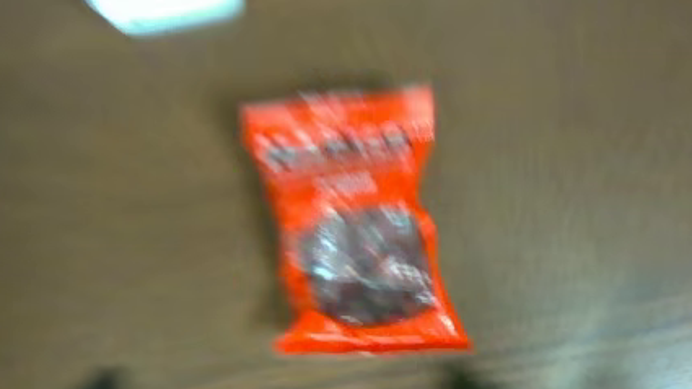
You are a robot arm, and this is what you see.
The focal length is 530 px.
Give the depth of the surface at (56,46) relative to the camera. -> around 354 mm
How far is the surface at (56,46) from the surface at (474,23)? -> around 294 mm
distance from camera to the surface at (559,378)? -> around 347 mm
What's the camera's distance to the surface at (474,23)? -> around 381 mm
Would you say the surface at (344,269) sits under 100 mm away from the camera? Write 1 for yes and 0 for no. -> 0
